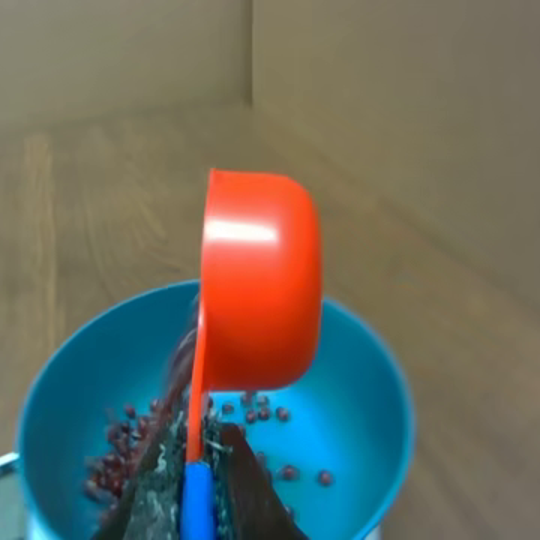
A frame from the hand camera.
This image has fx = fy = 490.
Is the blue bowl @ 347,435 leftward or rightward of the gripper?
Right
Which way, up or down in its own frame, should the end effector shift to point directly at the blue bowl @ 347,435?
Down
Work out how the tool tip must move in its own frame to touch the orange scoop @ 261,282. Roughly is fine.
1 centimeter right, 3 centimeters up, 1 centimeter forward
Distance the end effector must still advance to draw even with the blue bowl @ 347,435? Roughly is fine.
12 centimeters
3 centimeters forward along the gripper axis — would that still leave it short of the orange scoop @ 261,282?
No
